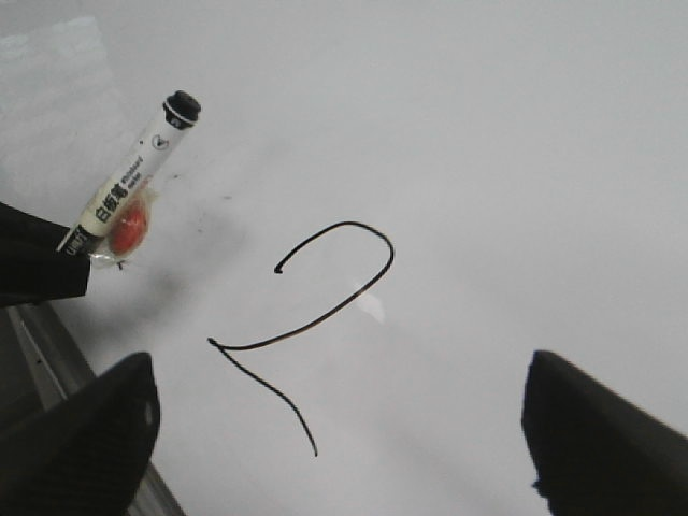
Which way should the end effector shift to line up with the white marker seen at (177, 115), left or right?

Left for the white marker seen at (177, 115).

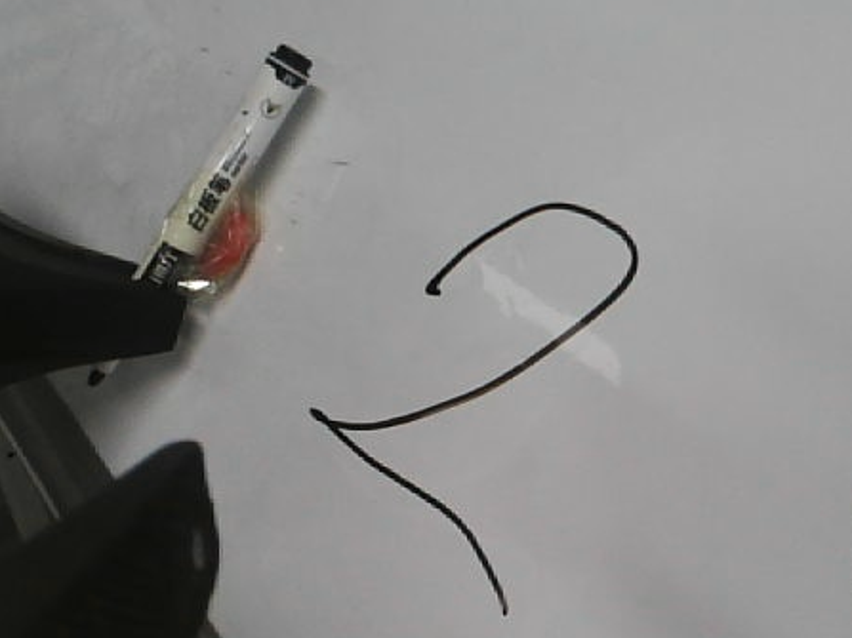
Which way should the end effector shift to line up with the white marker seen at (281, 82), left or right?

Left for the white marker seen at (281, 82).

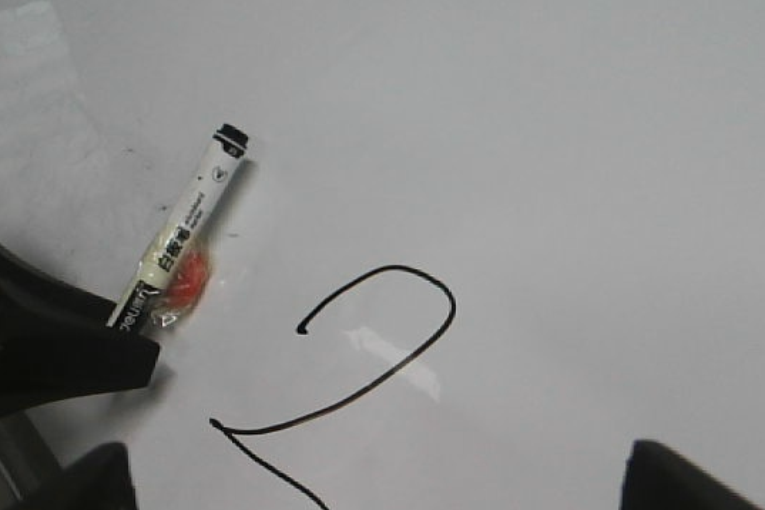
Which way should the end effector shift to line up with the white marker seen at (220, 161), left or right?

Left for the white marker seen at (220, 161).

